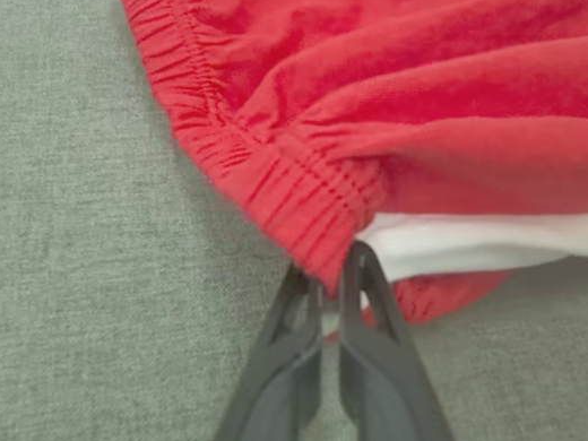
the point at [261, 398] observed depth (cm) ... 7.2
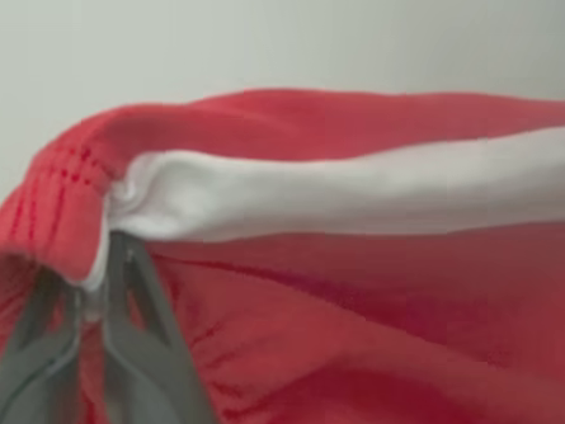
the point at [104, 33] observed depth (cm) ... 47.2
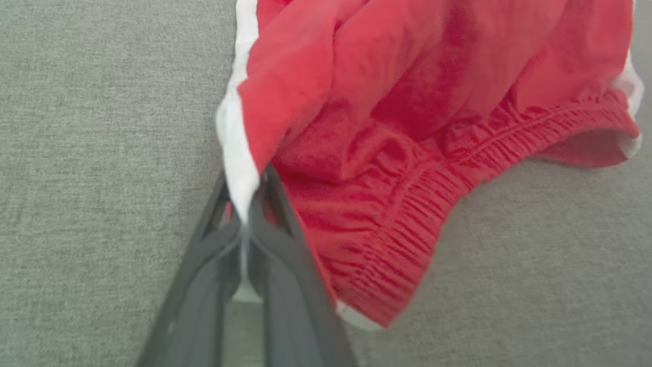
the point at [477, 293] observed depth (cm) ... 17.2
